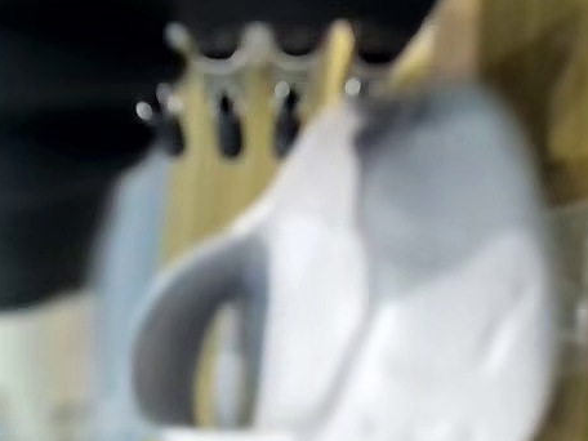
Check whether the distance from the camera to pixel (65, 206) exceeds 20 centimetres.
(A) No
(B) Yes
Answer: A
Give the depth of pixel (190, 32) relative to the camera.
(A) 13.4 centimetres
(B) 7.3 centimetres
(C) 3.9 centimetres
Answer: B
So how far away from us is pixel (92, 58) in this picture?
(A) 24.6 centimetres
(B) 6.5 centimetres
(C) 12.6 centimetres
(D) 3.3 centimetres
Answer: B
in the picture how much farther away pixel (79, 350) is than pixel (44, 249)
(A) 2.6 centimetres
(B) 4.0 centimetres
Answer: B
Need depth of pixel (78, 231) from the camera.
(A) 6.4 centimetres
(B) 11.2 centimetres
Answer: B
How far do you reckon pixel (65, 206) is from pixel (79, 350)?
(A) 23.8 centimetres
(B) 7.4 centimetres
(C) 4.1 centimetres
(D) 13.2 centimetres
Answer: B
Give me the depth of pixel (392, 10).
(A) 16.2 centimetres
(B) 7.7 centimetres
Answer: B
